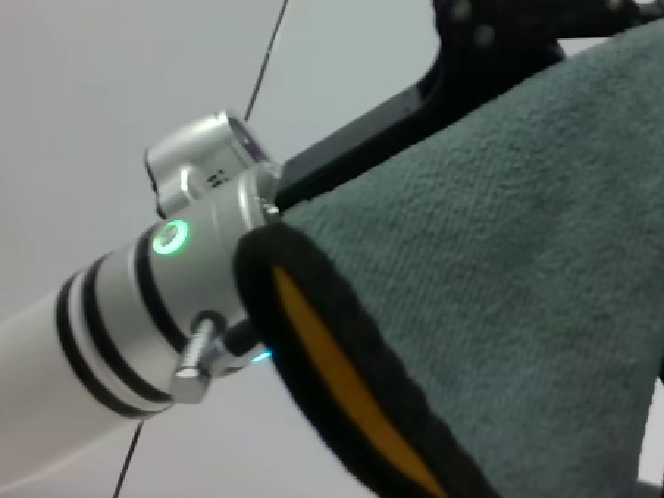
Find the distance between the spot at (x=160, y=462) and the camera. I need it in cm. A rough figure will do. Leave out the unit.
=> 63
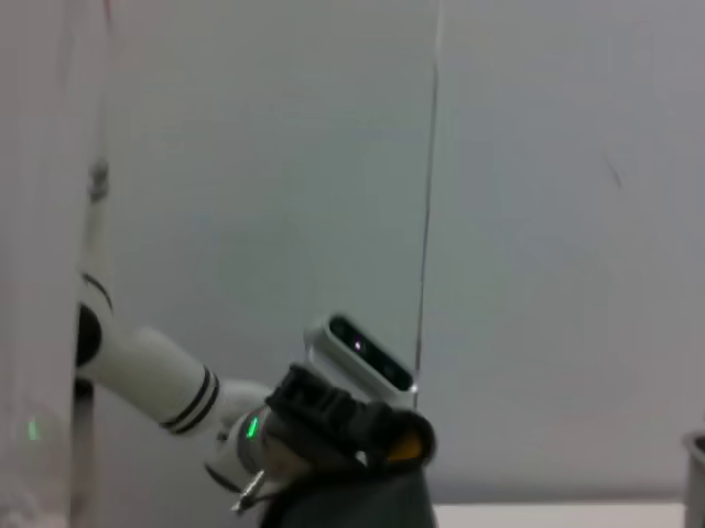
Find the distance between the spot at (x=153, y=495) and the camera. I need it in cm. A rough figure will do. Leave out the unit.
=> 80
